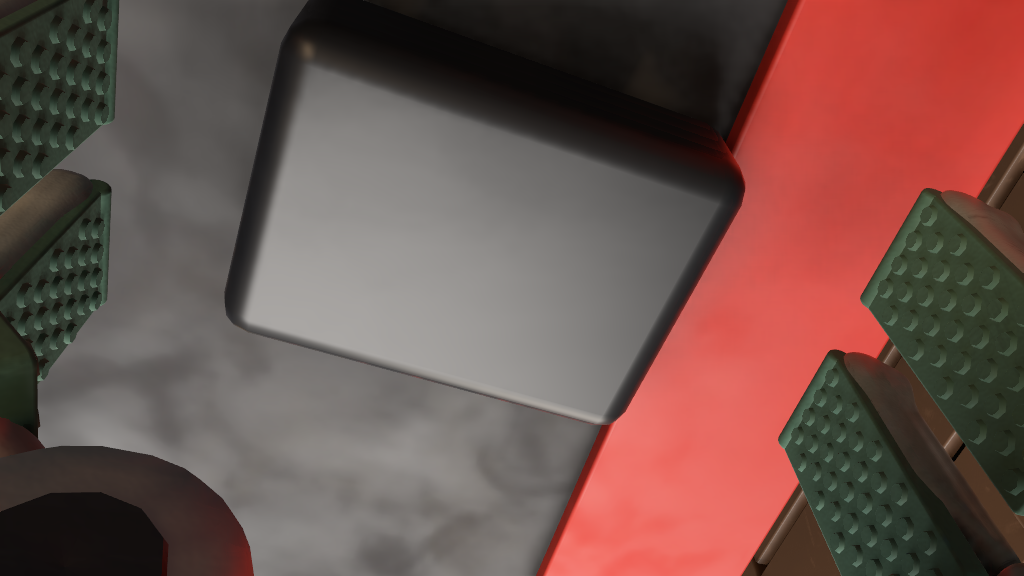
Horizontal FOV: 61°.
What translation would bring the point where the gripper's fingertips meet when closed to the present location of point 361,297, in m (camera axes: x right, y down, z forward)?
(-0.025, 0.008, 0.021)

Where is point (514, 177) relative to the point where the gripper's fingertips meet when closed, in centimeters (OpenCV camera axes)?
(0.2, -1.1, 1.0)

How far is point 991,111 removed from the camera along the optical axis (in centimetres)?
15.6

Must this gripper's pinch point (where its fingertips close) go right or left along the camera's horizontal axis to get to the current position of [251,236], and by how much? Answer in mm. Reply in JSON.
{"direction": "left", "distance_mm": 42}

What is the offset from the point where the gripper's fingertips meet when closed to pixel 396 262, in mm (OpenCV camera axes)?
(-18, 2, 18)

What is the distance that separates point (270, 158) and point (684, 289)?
0.241ft

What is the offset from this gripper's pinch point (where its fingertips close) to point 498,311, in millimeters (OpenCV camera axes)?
(-1, 11, 24)

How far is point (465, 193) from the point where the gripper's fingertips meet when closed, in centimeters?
1.5

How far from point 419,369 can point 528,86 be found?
56 millimetres

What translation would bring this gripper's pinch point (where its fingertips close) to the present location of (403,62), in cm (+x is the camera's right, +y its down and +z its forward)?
(-1.5, -2.7, 0.2)

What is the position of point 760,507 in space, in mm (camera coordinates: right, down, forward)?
(60, 53, 209)

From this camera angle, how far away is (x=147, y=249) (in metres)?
0.18

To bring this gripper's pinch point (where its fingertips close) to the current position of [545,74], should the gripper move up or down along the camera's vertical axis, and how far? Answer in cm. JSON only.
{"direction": "up", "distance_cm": 3.0}

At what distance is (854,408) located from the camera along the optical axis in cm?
12.9

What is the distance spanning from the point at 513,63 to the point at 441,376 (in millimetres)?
58

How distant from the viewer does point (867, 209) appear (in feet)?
0.55

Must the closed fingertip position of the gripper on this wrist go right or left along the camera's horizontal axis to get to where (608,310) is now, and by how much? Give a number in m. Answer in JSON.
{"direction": "right", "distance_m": 0.018}

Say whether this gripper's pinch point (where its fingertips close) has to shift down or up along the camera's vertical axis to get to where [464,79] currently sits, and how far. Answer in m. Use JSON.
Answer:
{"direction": "up", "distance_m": 0.025}

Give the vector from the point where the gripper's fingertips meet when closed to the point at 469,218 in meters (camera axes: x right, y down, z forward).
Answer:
(-0.006, -0.005, 0.014)

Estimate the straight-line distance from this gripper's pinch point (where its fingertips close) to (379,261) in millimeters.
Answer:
28
